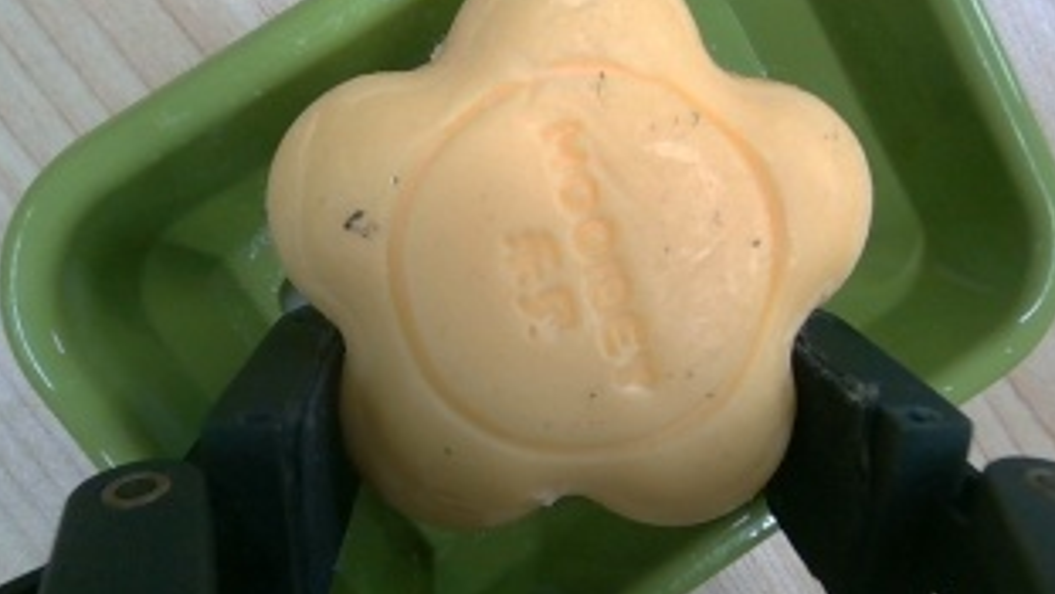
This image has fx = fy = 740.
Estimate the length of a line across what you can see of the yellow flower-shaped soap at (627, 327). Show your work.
True size ≈ 4.7 cm
Edges: (430, 62), (752, 495)
Size in pixels = √((752 - 430)² + (495 - 62)²) = 540 px
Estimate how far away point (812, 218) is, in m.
0.060
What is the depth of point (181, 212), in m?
0.102
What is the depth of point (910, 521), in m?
0.068
